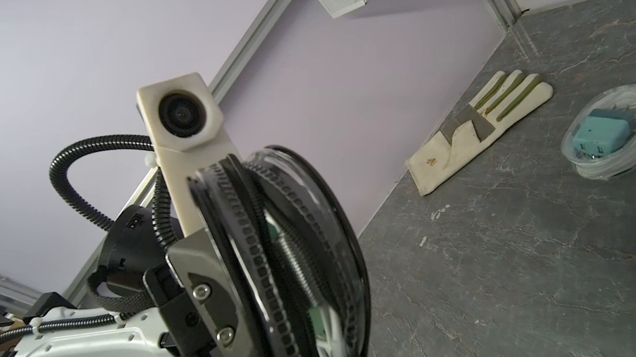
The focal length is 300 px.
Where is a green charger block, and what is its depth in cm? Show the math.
Position in the image: (603, 133)
Edges: (599, 157), (603, 117)
Apparent size = sqrt((603 - 599)^2 + (157 - 117)^2) = 40 px
Actual size ≈ 4.7 cm
Depth = focal length * actual size / apparent size = 300 * 4.7 / 40 = 35.2 cm
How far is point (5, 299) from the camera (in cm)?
55.2
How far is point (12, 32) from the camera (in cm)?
45.7
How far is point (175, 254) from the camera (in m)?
0.131
